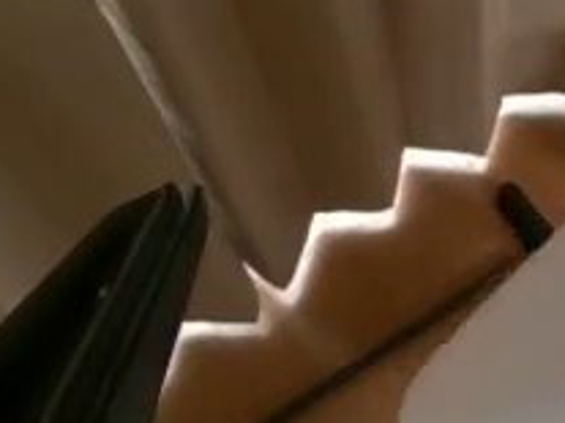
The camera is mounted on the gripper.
1. Distance between the spot at pixel [337, 39] and the spot at pixel [326, 115] please
Answer in cm. A rough figure will do. Spell it out.
Fourteen centimetres
2. Distance between the spot at pixel [293, 323] and the spot at pixel [364, 293] please
Answer in cm. A rough figure will do. Spell it out.
Twelve centimetres
3. Distance between the spot at pixel [451, 255] and the spot at pixel [296, 17] please
Answer in cm. A rough figure will do. Spell it out.
Fifty-five centimetres
4. From the camera, how far is the spot at pixel [451, 255], in cm? A rough figure will do. Spell it out.
One hundred thirty-six centimetres
5. The spot at pixel [326, 115] is how far from the camera, in cm? A rough figure will do. Spell it out.
One hundred twelve centimetres
6. Checking: how far is the spot at pixel [296, 17] from my camera right now, in cm? A rough figure will do. Spell it out.
Ninety-five centimetres
